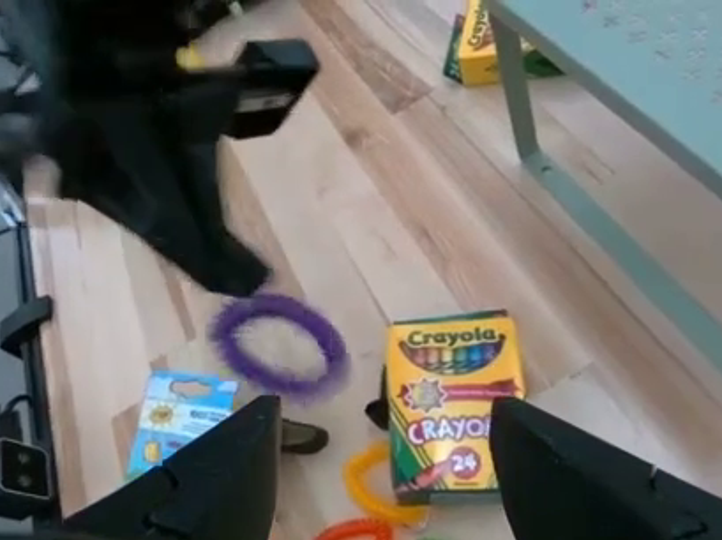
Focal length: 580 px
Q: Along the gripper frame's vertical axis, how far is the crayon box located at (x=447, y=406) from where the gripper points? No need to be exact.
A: 93 millimetres down
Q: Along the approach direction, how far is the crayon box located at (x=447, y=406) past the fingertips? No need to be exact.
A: about 173 millimetres
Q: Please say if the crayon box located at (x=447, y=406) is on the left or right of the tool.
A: right
